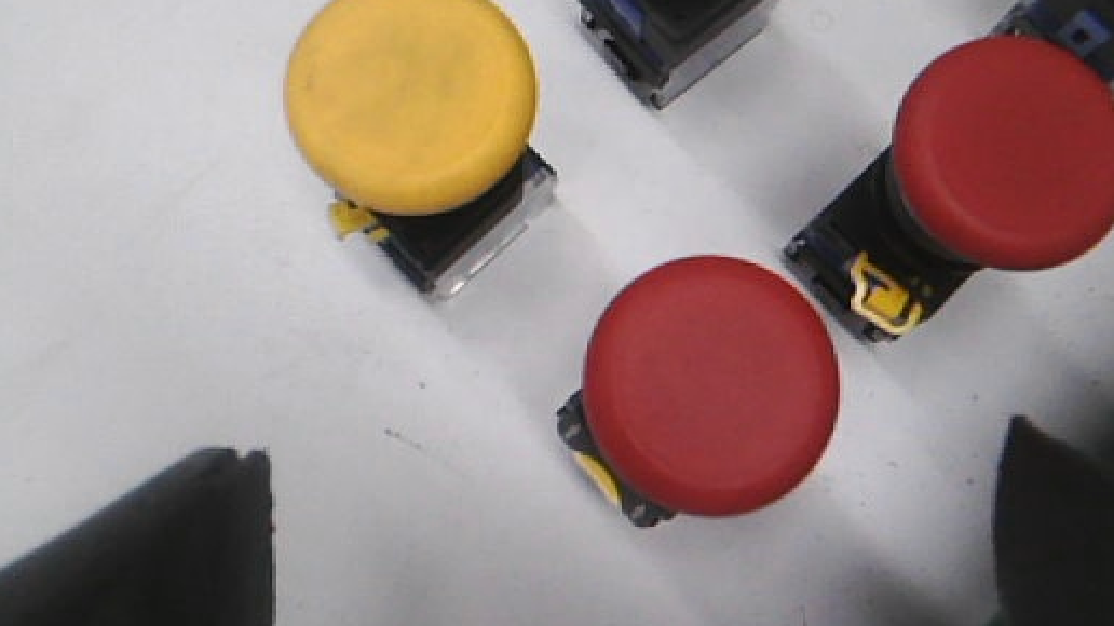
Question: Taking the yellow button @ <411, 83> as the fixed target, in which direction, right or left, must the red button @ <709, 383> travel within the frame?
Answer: left

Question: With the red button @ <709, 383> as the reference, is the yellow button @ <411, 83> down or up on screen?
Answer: up

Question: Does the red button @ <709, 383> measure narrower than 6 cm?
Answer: yes

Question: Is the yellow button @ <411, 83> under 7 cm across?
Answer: yes

